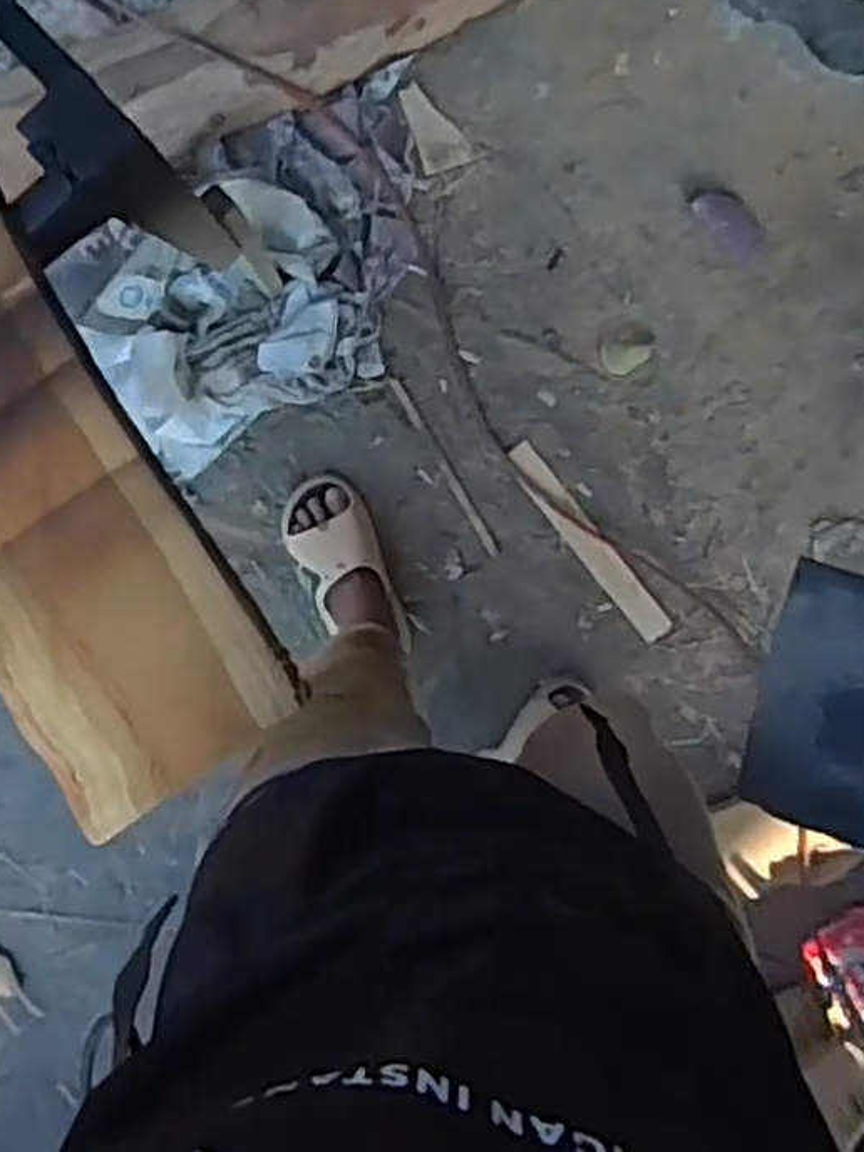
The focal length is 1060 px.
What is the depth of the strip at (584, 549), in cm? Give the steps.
Edges: (512, 448), (664, 637)
True size: about 33.6 cm
Size in pixels = sqrt((664 - 512)^2 + (637 - 448)^2) = 243 px
Depth = focal length * true size / size in pixels = 1060 * 33.6 / 243 = 146.6 cm
